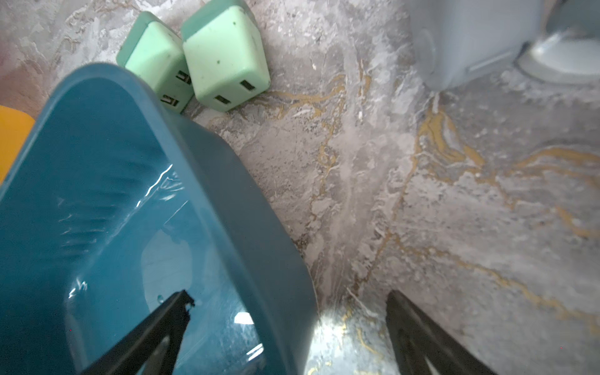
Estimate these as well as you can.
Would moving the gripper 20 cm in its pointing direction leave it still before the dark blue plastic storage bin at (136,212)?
nope

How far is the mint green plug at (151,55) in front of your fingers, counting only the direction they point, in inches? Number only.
3.4

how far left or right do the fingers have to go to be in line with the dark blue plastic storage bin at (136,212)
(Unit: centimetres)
left by 12.5

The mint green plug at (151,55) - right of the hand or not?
nope

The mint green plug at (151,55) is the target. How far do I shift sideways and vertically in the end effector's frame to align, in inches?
left by 3.4 and up by 3.8

